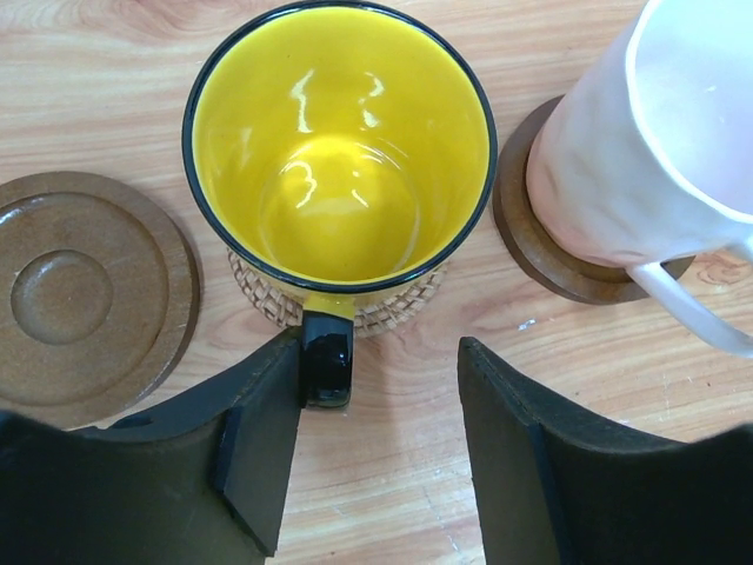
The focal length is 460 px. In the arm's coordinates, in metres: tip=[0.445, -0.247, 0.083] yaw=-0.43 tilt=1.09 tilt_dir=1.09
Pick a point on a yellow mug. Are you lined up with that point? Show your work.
Yellow mug: pixel (341, 138)
Where the gripper would land if it went straight down: (367, 355)
Error right in the image ~ -0.017 m
Error up in the image ~ 0.089 m
Image right, in the arm's axes = (cos(yaw), sin(yaw)) = (cos(-0.43), sin(-0.43)) = (0.909, -0.417)
Image up, in the arm's axes = (-sin(yaw), cos(yaw)) = (0.417, 0.909)
Move = error right * image right + error up * image up = -0.017 * (0.909, -0.417) + 0.089 * (0.417, 0.909) = (0.022, 0.088) m
Target = tip + move = (0.445, -0.247) + (0.022, 0.088) = (0.467, -0.159) m
Distance to move = sqrt(0.022**2 + 0.088**2) = 0.091 m
Lined up (within 0.02 m)? 0.091 >= 0.02, so no
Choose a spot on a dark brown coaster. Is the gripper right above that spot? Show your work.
Dark brown coaster: pixel (100, 277)
Where the gripper would land if it went straight down: (367, 355)
Error right in the image ~ -0.118 m
Error up in the image ~ 0.029 m
Image right, in the arm's axes = (cos(yaw), sin(yaw)) = (cos(-0.43), sin(-0.43)) = (0.909, -0.417)
Image up, in the arm's axes = (-sin(yaw), cos(yaw)) = (0.417, 0.909)
Move = error right * image right + error up * image up = -0.118 * (0.909, -0.417) + 0.029 * (0.417, 0.909) = (-0.095, 0.076) m
Target = tip + move = (0.445, -0.247) + (-0.095, 0.076) = (0.350, -0.171) m
Distance to move = sqrt((-0.095)**2 + 0.076**2) = 0.122 m
Lined up (within 0.02 m)? 0.122 >= 0.02, so no
